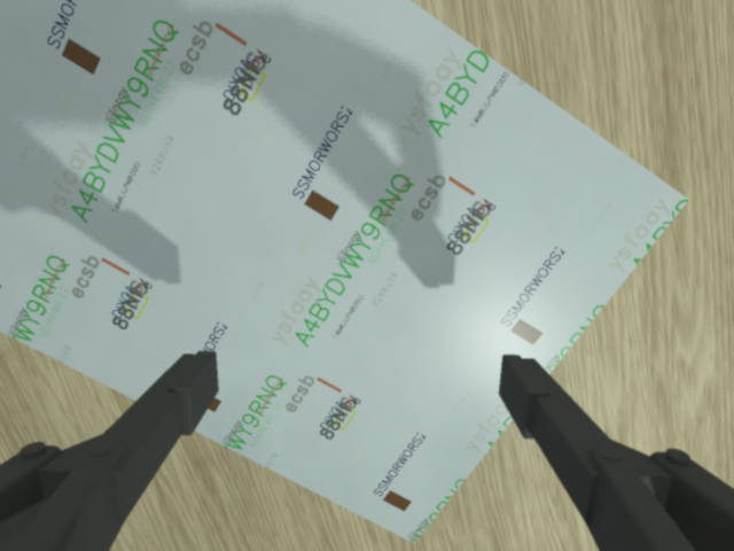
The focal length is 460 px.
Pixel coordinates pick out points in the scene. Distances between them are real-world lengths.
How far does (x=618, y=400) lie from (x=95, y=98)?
0.867ft

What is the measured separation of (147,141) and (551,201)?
0.553 ft

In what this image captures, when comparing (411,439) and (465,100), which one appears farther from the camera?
(411,439)

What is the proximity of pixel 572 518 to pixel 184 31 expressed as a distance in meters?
0.29

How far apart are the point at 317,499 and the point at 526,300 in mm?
144

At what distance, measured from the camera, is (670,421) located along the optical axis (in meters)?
0.22

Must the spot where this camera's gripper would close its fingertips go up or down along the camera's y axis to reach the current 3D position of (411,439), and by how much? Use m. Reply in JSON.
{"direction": "down", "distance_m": 0.046}

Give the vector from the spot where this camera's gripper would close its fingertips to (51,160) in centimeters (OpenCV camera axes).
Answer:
(-12.7, -8.1, 3.0)

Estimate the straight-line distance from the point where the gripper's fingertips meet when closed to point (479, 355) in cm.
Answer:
7.7

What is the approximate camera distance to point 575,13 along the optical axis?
176mm

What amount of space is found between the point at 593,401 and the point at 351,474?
0.402ft

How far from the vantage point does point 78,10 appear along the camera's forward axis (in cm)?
17.5

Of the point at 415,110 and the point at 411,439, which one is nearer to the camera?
the point at 415,110

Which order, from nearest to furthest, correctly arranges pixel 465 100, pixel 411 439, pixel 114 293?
1. pixel 465 100
2. pixel 114 293
3. pixel 411 439

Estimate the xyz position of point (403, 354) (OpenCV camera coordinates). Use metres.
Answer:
(0.017, 0.036, 0.213)

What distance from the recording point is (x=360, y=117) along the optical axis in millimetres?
185

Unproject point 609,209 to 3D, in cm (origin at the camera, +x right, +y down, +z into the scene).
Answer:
(10.3, -2.8, 19.5)

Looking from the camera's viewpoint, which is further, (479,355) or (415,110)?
(479,355)

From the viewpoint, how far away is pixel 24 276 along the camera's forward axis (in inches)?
7.94

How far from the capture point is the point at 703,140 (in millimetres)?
188

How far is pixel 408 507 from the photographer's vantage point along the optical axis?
9.26 inches

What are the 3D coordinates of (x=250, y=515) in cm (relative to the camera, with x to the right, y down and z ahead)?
(-6.0, 12.3, 23.6)

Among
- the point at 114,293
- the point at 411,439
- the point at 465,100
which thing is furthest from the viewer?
the point at 411,439

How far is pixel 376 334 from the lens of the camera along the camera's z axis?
0.689 ft

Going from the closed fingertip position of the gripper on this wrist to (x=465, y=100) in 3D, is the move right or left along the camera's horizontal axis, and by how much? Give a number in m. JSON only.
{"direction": "right", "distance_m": 0.042}

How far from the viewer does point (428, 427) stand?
0.22 metres

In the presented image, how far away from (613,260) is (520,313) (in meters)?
0.05
